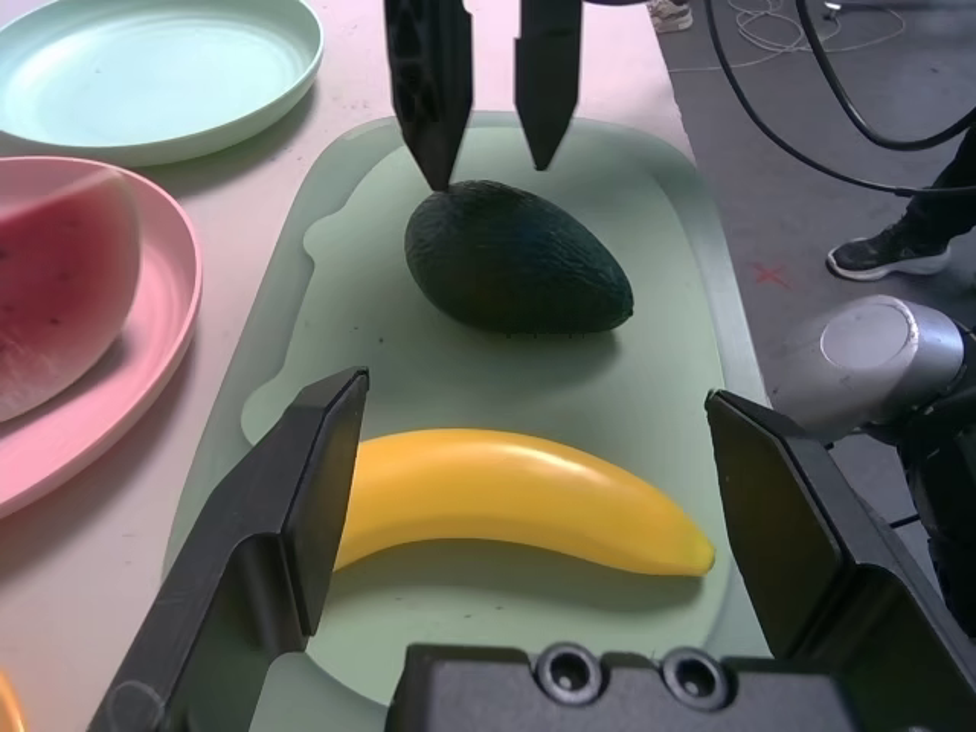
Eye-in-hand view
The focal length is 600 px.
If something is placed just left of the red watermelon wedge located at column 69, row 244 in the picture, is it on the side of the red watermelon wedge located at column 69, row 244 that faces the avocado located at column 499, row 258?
No.

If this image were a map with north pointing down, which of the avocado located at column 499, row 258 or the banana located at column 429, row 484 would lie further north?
The banana.

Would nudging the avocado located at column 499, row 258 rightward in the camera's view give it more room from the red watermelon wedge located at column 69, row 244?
Yes.

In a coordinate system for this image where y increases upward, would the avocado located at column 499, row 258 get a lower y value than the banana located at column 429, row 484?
No.

